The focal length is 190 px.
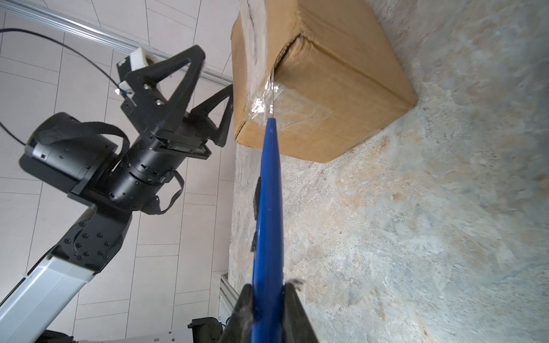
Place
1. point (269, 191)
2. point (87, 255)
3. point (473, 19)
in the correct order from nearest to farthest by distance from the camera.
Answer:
1. point (269, 191)
2. point (473, 19)
3. point (87, 255)

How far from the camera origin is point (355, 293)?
0.244 meters

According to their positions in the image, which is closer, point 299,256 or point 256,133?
point 256,133

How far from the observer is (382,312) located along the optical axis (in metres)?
0.214

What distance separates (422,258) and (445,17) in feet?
0.726

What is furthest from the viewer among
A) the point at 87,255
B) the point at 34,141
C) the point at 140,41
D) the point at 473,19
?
the point at 140,41

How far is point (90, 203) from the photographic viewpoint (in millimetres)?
234

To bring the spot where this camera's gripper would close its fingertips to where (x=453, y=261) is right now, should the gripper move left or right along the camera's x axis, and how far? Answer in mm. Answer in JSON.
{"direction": "right", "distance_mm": 165}

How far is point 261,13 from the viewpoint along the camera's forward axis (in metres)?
0.172

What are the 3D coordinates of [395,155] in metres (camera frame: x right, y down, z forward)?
(0.148, -0.032, 0.217)

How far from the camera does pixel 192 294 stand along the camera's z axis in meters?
0.705

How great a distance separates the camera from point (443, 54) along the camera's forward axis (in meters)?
0.188

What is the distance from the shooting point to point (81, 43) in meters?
0.613

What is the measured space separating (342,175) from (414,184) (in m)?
0.093

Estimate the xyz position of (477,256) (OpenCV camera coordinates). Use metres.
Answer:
(0.171, 0.053, 0.154)

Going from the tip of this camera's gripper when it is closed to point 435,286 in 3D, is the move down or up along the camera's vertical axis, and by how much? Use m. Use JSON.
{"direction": "down", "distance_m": 0.036}

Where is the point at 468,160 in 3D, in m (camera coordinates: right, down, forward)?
(0.174, -0.020, 0.164)

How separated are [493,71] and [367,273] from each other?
0.692ft

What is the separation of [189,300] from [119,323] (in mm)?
207

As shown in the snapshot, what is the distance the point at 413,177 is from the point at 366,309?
153 mm

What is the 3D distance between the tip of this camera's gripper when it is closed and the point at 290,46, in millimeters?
148

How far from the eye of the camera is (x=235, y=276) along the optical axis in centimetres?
62.3

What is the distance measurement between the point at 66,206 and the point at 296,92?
0.761m

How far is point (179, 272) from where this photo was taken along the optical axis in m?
0.691

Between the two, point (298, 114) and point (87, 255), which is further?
point (87, 255)

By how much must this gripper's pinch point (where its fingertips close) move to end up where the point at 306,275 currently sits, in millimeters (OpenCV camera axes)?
(73, 93, 235)

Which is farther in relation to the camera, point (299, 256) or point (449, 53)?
point (299, 256)
